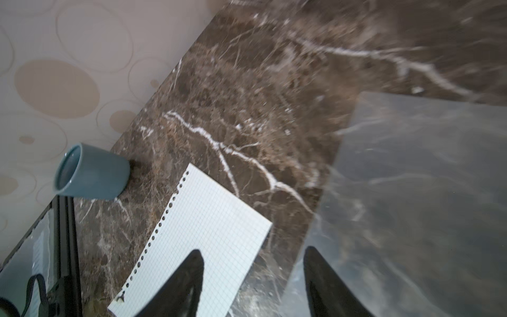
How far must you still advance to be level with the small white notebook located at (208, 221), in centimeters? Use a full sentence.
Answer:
The fingertips would draw level with the small white notebook located at (208, 221) after a forward move of 9.7 cm.
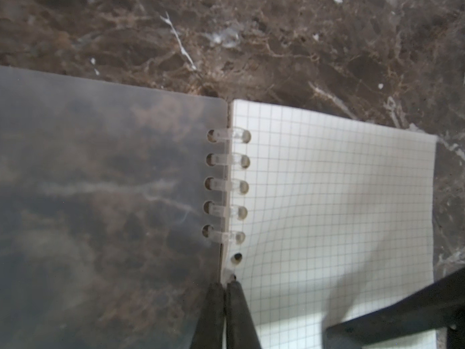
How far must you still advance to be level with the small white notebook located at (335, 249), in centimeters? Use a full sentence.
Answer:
The fingertips would draw level with the small white notebook located at (335, 249) after a forward move of 2.7 cm.
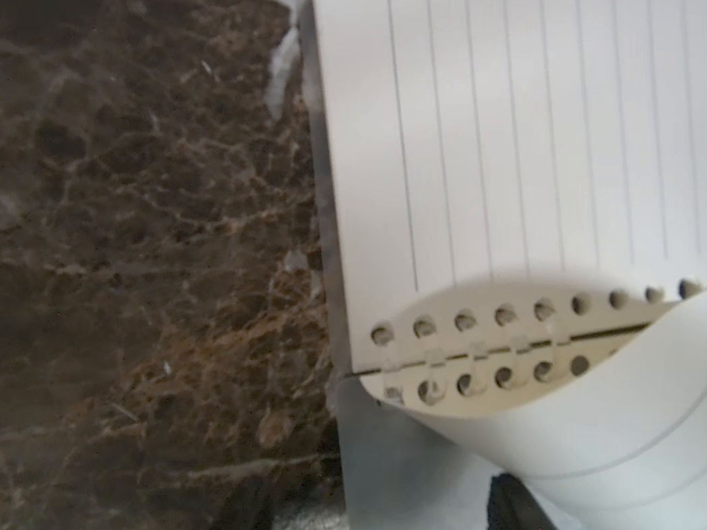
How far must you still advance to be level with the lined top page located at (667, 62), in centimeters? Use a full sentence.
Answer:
The fingertips would draw level with the lined top page located at (667, 62) after a forward move of 5.5 cm.
